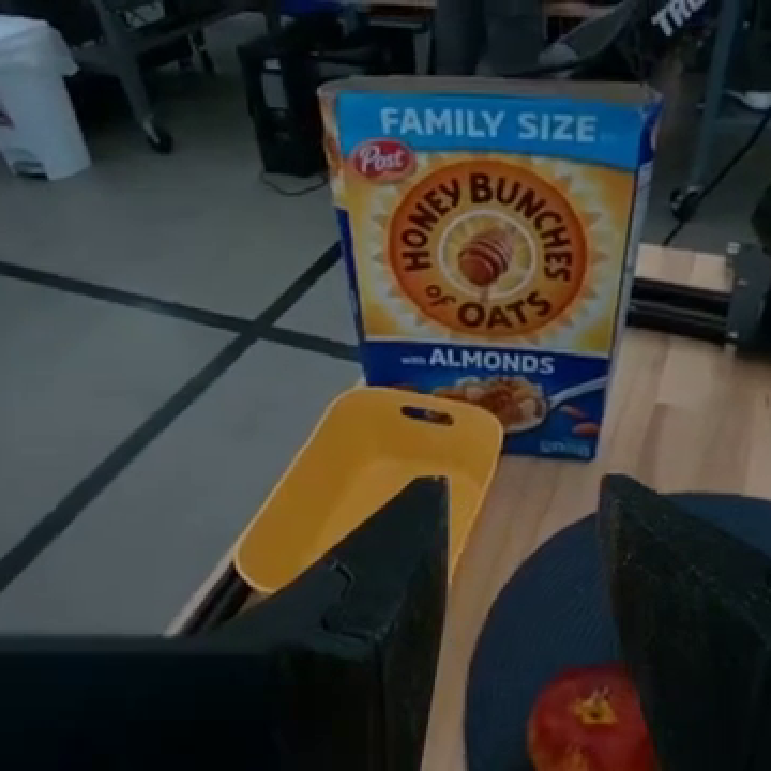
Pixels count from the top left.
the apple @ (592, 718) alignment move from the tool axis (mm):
right: 53, then down: 238
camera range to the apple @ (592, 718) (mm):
373
